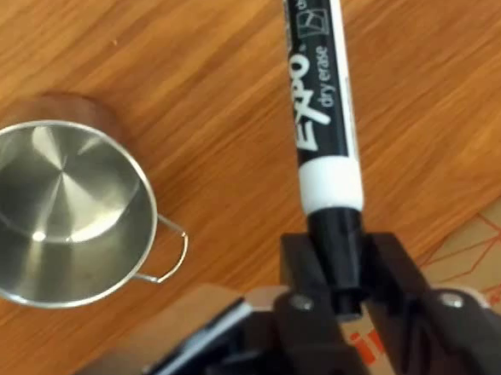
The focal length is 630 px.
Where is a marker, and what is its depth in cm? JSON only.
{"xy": [331, 189], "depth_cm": 16.2}
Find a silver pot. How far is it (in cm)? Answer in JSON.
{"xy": [51, 215], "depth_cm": 36.1}
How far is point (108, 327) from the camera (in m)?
0.404
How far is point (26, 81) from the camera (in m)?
0.338
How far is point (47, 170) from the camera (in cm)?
35.4
